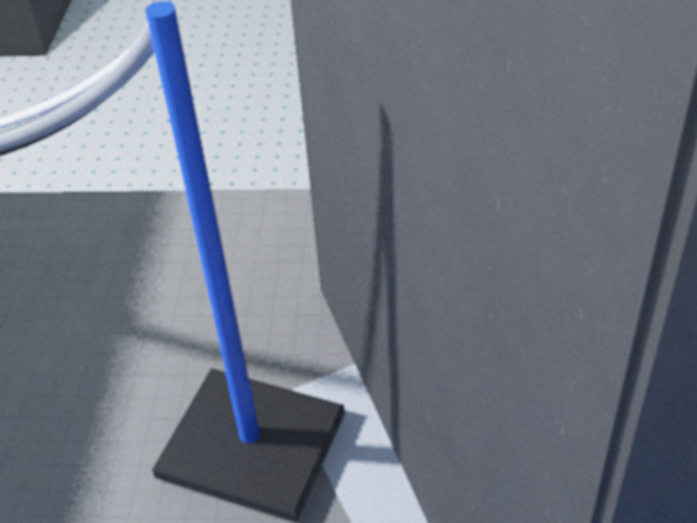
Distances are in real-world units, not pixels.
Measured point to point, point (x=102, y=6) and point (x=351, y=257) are 90.1 inches apart.
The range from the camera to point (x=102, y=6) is 107.6 inches.
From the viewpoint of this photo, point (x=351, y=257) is 26.5 inches away.
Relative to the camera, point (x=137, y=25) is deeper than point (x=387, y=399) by 77.3 inches.
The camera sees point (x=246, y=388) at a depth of 26.4 inches.
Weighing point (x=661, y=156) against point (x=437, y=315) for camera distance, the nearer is point (x=661, y=156).
